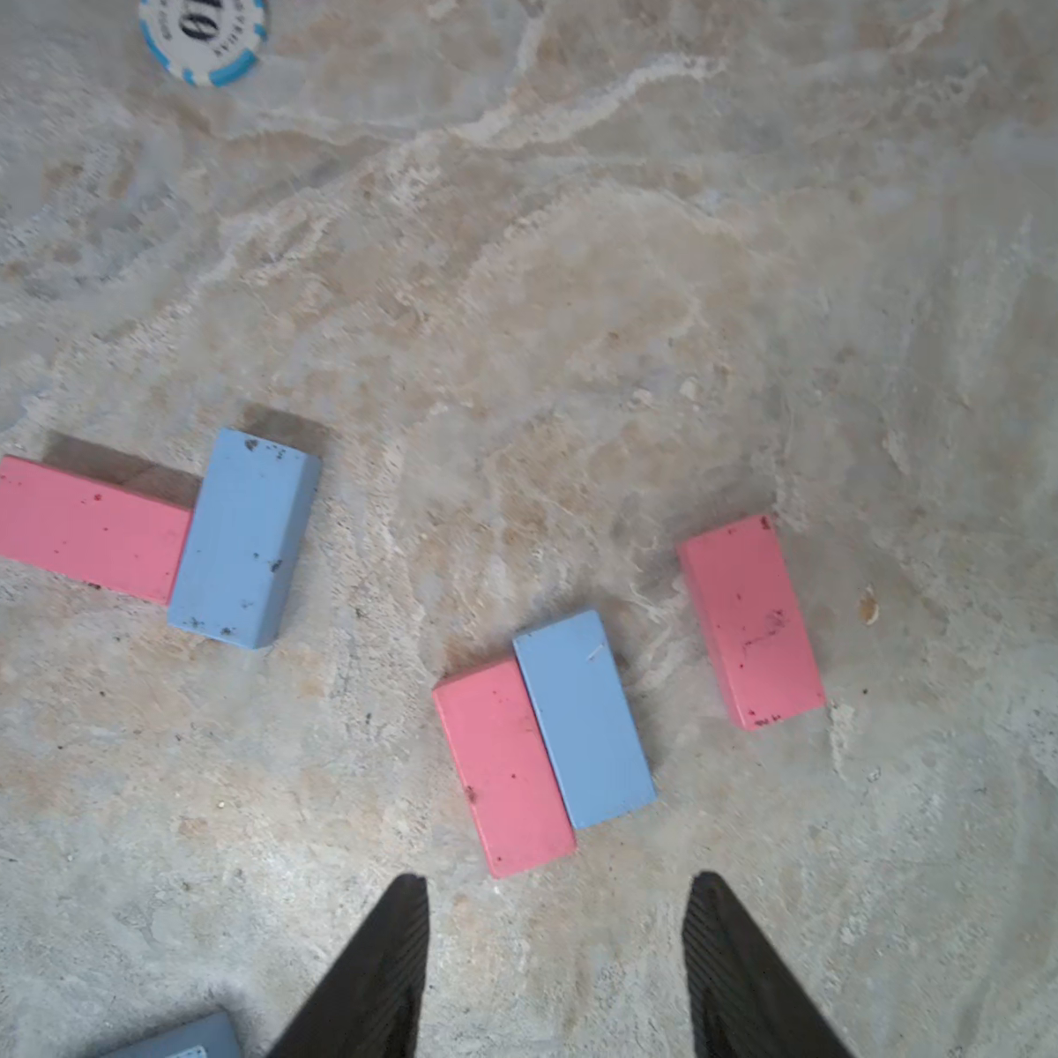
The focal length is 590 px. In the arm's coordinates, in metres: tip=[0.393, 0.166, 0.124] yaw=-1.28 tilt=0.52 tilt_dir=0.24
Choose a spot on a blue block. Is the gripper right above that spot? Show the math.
Blue block: at (567, 663)
Spot straight below the gripper: (544, 747)
Offset right in the picture ≈ 0.006 m
Offset up in the picture ≈ 0.025 m
Picture right, in the arm's axes = (cos(yaw), sin(yaw)) = (cos(-1.28), sin(-1.28)) = (0.287, -0.958)
Picture up, in the arm's axes = (-sin(yaw), cos(yaw)) = (0.958, 0.287)
Move = offset right × picture right + offset up × picture up = 0.006 × (0.287, -0.958) + 0.025 × (0.958, 0.287) = (0.026, 0.001) m
Target = tip + move = (0.393, 0.166) + (0.026, 0.001) = (0.419, 0.167) m
Distance to move = √(0.026² + 0.001²) = 0.026 m
Lined up (within 0.02 m)? 0.026 ≥ 0.02, so no
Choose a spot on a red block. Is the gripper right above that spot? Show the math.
Red block: at (484, 707)
Spot straight below the gripper: (544, 747)
Offset right in the picture ≈ -0.019 m
Offset up in the picture ≈ 0.012 m
Picture right, in the arm's axes = (cos(yaw), sin(yaw)) = (cos(-1.28), sin(-1.28)) = (0.287, -0.958)
Picture up, in the arm's axes = (-sin(yaw), cos(yaw)) = (0.958, 0.287)
Move = offset right × picture right + offset up × picture up = -0.019 × (0.287, -0.958) + 0.012 × (0.958, 0.287) = (0.006, 0.022) m
Target = tip + move = (0.393, 0.166) + (0.006, 0.022) = (0.399, 0.188) m
Distance to move = √(0.006² + 0.022²) = 0.023 m
Lined up (within 0.02 m)? 0.023 ≥ 0.02, so no
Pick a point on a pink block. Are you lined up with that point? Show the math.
Pink block: at (91, 531)
Spot straight below the gripper: (544, 747)
Offset right in the picture ≈ -0.142 m
Offset up in the picture ≈ 0.062 m
Picture right, in the arm's axes = (cos(yaw), sin(yaw)) = (cos(-1.28), sin(-1.28)) = (0.287, -0.958)
Picture up, in the arm's axes = (-sin(yaw), cos(yaw)) = (0.958, 0.287)
Move = offset right × picture right + offset up × picture up = -0.142 × (0.287, -0.958) + 0.062 × (0.958, 0.287) = (0.019, 0.154) m
Target = tip + move = (0.393, 0.166) + (0.019, 0.154) = (0.412, 0.320) m
Distance to move = √(0.019² + 0.154²) = 0.155 m
Lined up (within 0.02 m)? 0.155 ≥ 0.02, so no
